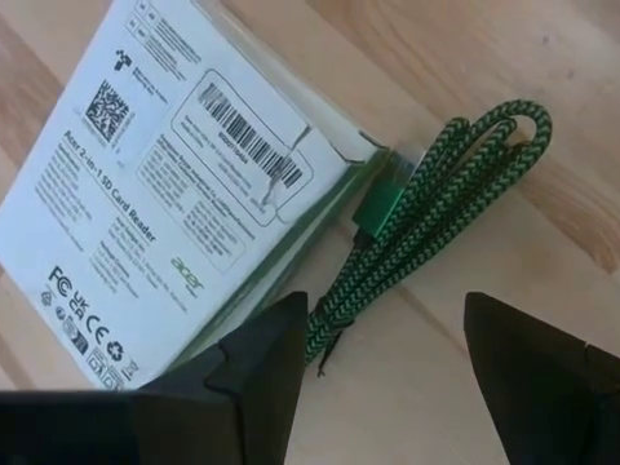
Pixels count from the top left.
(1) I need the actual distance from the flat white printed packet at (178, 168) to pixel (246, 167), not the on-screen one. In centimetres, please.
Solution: 2.2 centimeters
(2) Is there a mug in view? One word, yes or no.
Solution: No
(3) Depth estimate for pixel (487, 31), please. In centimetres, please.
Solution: 11.4 centimeters
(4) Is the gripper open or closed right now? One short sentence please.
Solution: The gripper is open.
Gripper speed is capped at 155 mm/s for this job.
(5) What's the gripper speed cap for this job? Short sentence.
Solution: The gripper speed cap is 155 mm/s.
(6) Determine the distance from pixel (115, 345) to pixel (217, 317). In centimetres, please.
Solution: 3.9 centimeters
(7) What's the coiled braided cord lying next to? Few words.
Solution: a white printed box
